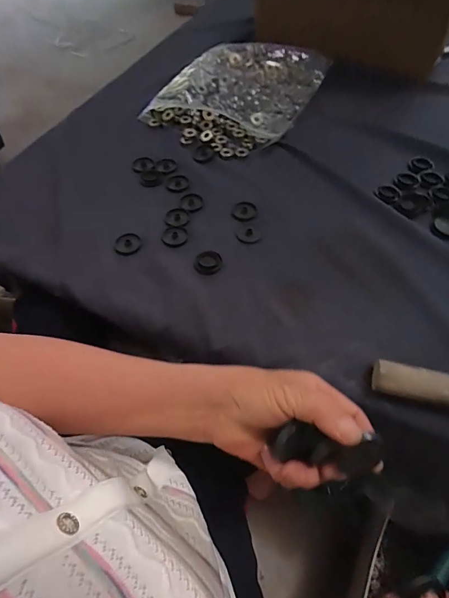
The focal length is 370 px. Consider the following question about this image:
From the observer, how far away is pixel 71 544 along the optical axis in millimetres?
180

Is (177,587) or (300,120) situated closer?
(177,587)

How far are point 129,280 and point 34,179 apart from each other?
292 millimetres

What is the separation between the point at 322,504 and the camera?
2.182ft

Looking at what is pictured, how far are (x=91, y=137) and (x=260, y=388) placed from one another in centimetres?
57.6

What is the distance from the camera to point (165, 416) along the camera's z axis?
10.77 inches

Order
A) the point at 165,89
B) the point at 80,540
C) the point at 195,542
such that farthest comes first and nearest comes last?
the point at 165,89 → the point at 195,542 → the point at 80,540

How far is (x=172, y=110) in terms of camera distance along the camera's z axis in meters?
0.643

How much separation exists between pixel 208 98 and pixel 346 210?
356mm

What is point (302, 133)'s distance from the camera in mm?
618

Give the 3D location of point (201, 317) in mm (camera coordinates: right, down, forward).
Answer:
(-26, 21, 410)

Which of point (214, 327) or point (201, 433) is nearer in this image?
point (201, 433)

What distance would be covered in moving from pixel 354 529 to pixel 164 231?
0.581 metres

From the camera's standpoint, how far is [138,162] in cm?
58.8

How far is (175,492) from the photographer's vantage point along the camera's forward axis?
1.000 ft

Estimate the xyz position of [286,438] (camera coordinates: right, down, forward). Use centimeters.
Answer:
(4.1, 9.3, 24.4)

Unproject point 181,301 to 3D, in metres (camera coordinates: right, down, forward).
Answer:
(-0.049, 0.003, 0.421)

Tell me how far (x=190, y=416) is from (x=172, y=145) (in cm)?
48.4

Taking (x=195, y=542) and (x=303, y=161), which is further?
(x=303, y=161)

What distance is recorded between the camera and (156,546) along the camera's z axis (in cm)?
20.3

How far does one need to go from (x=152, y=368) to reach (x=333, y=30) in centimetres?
105.6

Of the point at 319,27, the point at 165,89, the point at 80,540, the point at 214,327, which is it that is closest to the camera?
the point at 80,540

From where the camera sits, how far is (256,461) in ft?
0.894
